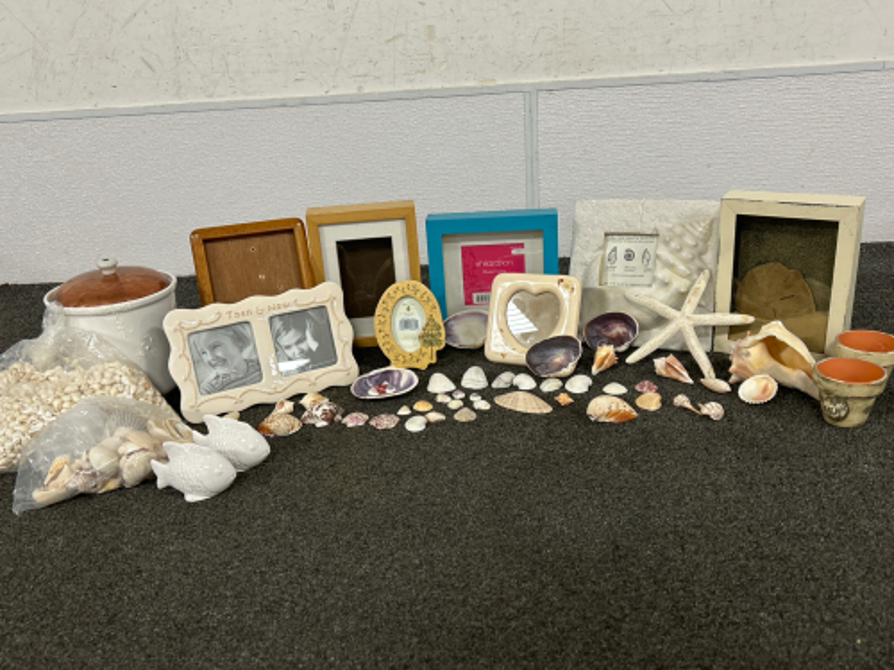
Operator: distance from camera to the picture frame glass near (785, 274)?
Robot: 1.40 metres
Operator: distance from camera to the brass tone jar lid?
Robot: 1.38 metres
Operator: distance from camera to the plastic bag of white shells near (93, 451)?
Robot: 1.23 metres
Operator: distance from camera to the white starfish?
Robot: 1.42 metres
